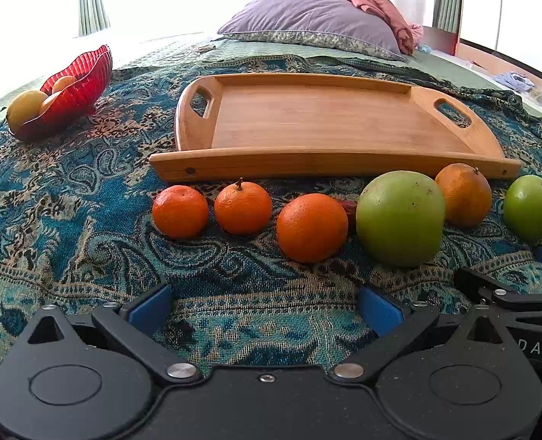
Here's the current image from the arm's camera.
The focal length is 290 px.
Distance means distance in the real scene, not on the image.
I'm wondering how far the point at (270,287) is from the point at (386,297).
About 5.9 cm.
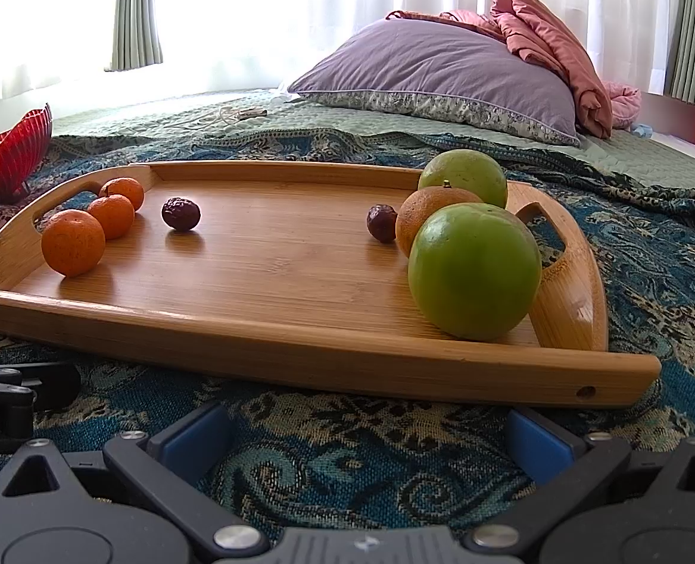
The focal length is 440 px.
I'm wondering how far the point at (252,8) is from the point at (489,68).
About 110.6 cm.
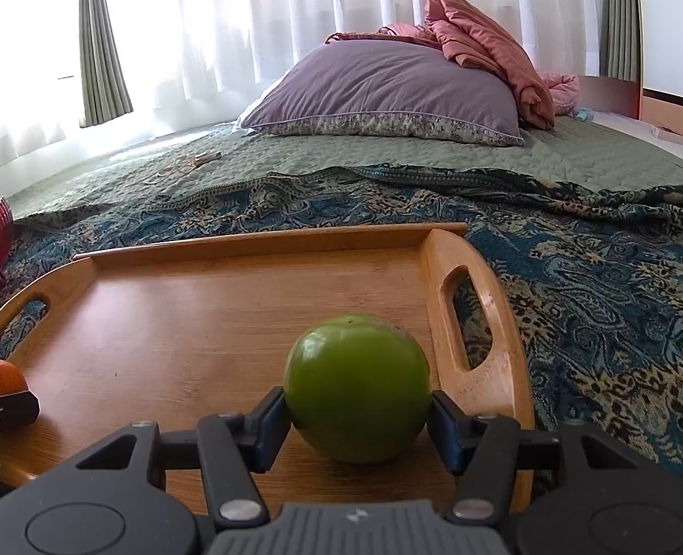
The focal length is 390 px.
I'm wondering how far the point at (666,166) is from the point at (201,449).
About 84.5 cm.
